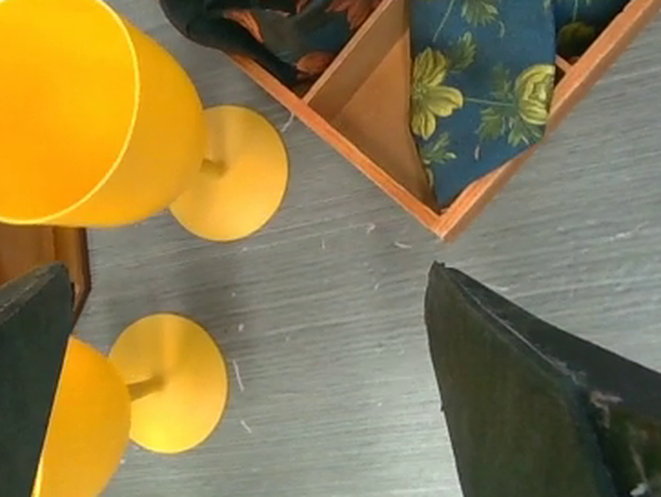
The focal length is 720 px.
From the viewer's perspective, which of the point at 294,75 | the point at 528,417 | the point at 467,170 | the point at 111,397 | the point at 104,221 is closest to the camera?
the point at 528,417

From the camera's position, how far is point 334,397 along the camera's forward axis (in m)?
0.367

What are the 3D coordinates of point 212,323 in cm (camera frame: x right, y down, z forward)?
(-6.4, 4.0, 38.5)

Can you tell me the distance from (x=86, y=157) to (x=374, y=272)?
0.152m

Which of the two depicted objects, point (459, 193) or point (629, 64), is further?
point (629, 64)

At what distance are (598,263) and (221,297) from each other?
187 millimetres

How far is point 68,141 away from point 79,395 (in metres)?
0.106

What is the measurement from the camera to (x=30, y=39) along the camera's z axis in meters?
0.253

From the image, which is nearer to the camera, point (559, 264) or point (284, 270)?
point (559, 264)

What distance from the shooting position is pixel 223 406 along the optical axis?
380 mm

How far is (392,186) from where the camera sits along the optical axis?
315mm

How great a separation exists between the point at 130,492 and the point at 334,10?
0.910ft

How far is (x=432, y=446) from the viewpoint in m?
0.354

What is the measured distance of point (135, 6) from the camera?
0.407 meters

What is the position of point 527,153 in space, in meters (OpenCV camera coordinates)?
(0.091, -0.044, 0.340)

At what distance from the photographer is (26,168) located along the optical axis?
10.53 inches

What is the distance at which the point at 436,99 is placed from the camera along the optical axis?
1.062 ft

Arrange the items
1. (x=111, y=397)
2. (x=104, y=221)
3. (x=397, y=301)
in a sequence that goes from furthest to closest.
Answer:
(x=397, y=301) → (x=111, y=397) → (x=104, y=221)

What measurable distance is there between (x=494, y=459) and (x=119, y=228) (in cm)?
32.7

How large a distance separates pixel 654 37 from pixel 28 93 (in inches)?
10.90

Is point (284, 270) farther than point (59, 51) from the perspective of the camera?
Yes

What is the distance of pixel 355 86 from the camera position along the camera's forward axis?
0.358 meters

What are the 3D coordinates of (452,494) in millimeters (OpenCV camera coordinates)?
(56, 114, 350)
